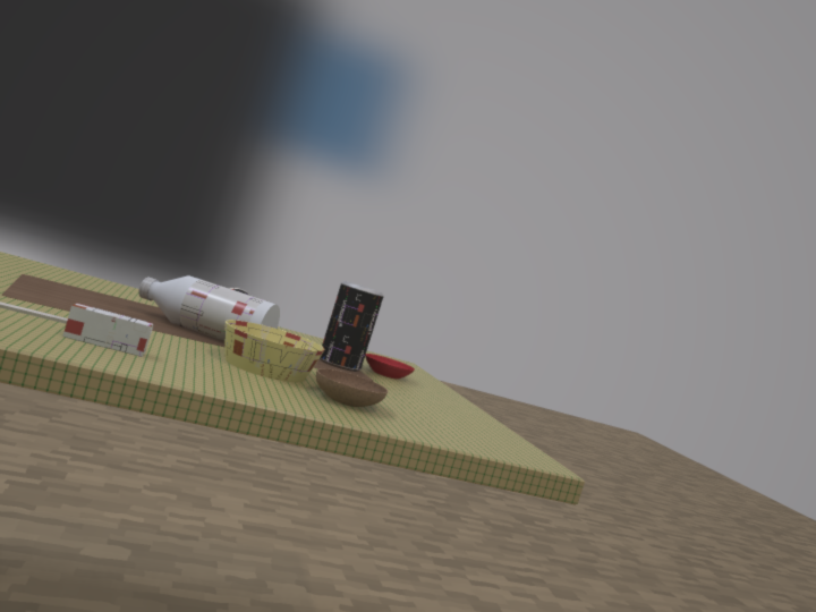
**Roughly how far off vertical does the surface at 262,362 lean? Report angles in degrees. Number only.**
17

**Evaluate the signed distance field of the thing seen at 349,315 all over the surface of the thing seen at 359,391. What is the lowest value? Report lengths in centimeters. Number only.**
17.1

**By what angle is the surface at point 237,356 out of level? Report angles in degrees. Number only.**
72

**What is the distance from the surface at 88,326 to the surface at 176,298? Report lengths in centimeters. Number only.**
22.6

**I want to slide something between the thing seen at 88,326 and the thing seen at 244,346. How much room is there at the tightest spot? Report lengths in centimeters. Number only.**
9.5

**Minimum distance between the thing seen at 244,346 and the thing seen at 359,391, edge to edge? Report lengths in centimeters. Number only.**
1.6

